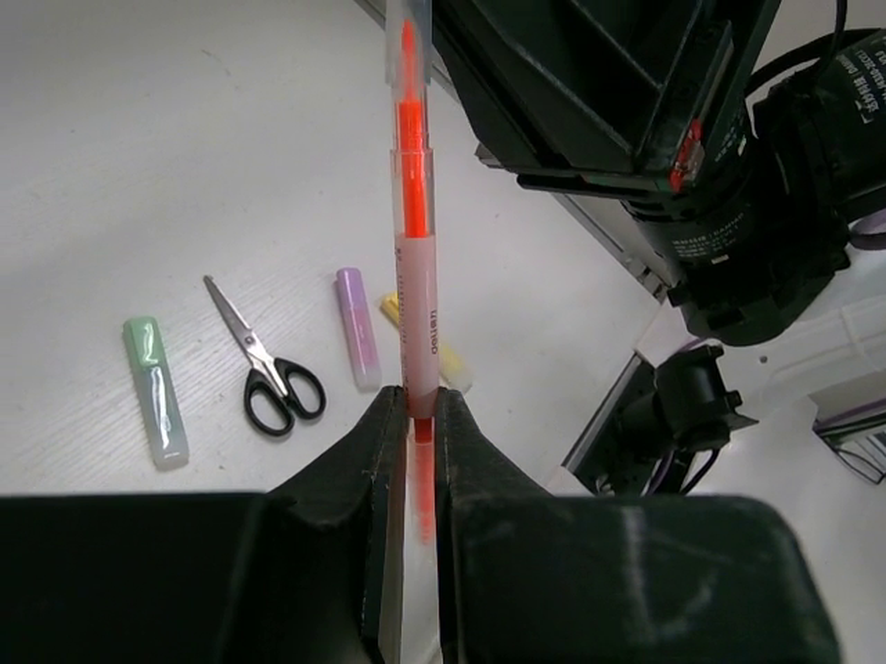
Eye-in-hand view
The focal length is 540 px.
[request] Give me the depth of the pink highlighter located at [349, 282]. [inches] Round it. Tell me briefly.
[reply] Looking through the camera, the pink highlighter located at [349, 282] is about 20 in away.
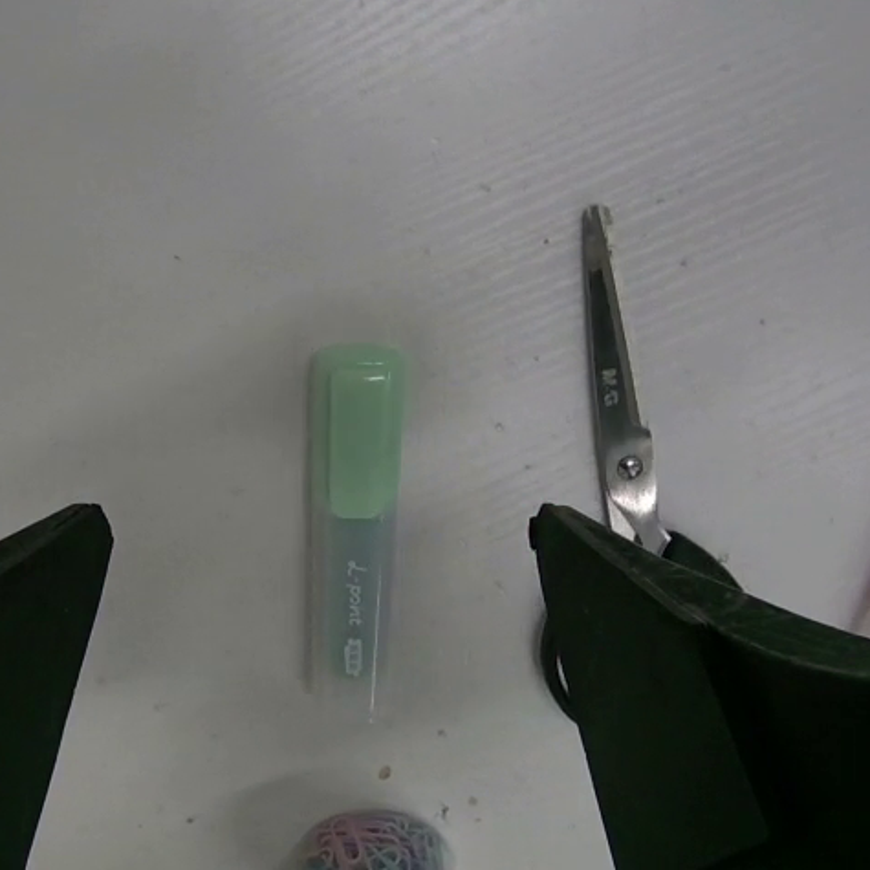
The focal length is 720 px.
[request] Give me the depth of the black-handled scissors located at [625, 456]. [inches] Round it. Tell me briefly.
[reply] Looking through the camera, the black-handled scissors located at [625, 456] is about 8 in away.
